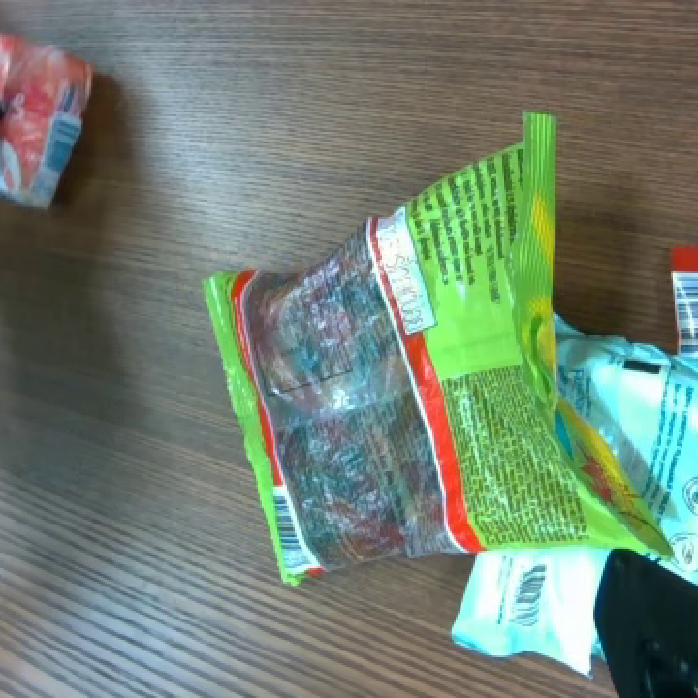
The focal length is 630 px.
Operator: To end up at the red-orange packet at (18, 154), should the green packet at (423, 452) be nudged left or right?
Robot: Left.
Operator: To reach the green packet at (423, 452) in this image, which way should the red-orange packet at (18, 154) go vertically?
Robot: Down.
